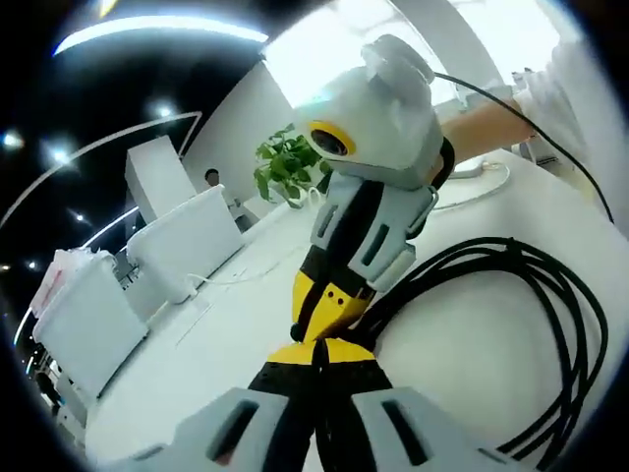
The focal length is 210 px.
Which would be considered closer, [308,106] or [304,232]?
[308,106]

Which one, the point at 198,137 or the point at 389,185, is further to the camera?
the point at 198,137

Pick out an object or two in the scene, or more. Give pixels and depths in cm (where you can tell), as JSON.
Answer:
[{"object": "white desktop", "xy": [462, 354], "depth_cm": 8.0}, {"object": "green plant", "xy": [290, 167], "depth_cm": 74.3}, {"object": "black data cable", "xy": [557, 326]}]

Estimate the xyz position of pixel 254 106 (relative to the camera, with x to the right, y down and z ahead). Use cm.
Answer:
(-94.9, -187.3, 237.2)

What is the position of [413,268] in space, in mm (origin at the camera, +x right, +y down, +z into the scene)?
(80, 25, 167)

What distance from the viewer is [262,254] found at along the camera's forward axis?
48.5 centimetres

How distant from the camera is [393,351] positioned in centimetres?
11.0

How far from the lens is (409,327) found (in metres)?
0.119

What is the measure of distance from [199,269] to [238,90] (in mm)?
3021

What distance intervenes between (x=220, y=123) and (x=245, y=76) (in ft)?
2.979

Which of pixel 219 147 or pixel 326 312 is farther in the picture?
pixel 219 147

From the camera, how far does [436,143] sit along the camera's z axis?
3.91 inches

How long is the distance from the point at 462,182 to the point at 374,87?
0.838 ft

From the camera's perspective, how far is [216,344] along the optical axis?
217mm

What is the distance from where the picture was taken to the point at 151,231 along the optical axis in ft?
1.432

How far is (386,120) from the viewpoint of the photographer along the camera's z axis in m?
0.082

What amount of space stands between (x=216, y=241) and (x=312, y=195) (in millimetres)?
460

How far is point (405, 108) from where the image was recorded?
79mm
